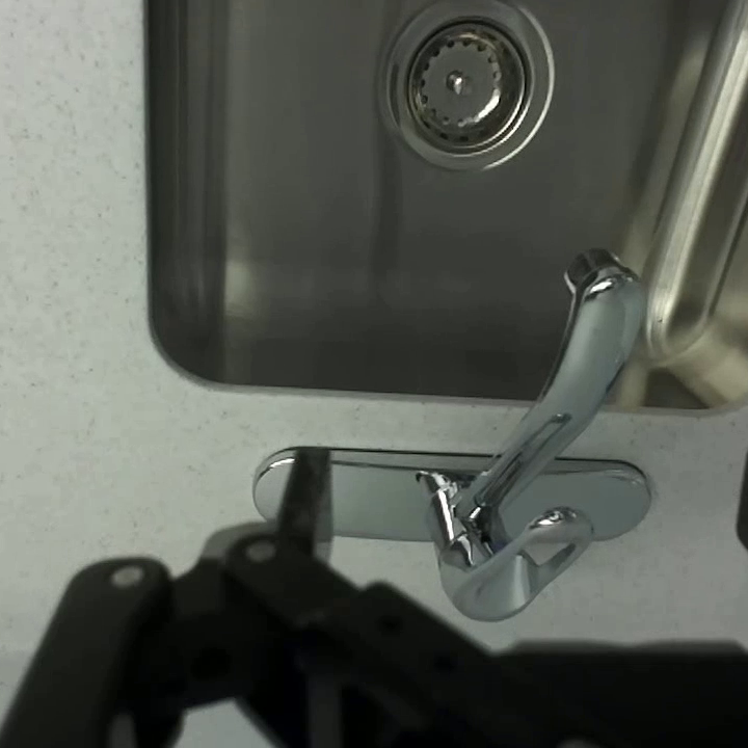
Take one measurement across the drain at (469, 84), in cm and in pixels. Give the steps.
Physical size ≈ 11.8 cm
Endpoints: (383, 84), (552, 84)
Size in the image = 552 - 383 = 169 px
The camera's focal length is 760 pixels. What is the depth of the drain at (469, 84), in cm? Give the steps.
Distance from the camera = focal length × physical size / size in the image = 760 × 11.8 / 169 = 53.1 cm
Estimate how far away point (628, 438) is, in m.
0.485
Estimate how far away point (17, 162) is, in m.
0.364
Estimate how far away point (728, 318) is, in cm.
56.2
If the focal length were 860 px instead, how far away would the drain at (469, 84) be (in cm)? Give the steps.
Distance from the camera = focal length × physical size / size in the image = 860 × 11.8 / 169 = 60.0 cm
